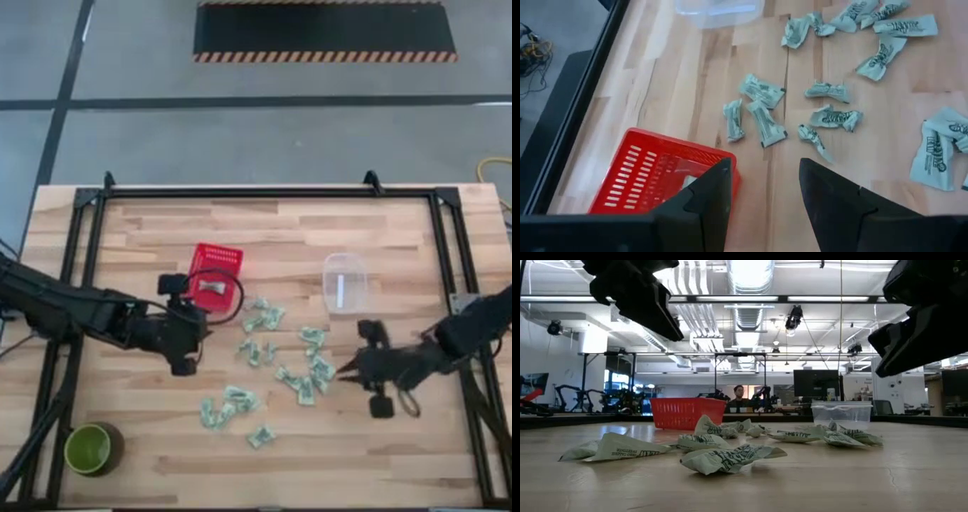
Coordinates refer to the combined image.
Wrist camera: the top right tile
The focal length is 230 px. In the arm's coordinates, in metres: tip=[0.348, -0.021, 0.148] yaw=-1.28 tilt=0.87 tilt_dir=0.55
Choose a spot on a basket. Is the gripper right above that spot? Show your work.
Basket: at (659, 174)
Going straight down, the gripper lands at: (796, 208)
Offset right in the picture: about -0.171 m
Offset up in the picture: about 0.049 m
Picture right, in the arm's axes = (cos(yaw), sin(yaw)) = (cos(-1.28), sin(-1.28)) = (0.287, -0.958)
Picture up, in the arm's axes = (-sin(yaw), cos(yaw)) = (0.958, 0.287)
Move = offset right * picture right + offset up * picture up = -0.171 * (0.287, -0.958) + 0.049 * (0.958, 0.287) = (-0.002, 0.178) m
New position = tip + move = (0.348, -0.021) + (-0.002, 0.178) = (0.346, 0.157) m
Distance to move = sqrt((-0.002)^2 + 0.178^2) = 0.178 m
Lined up (within 0.02 m)? 0.178 >= 0.02, so no
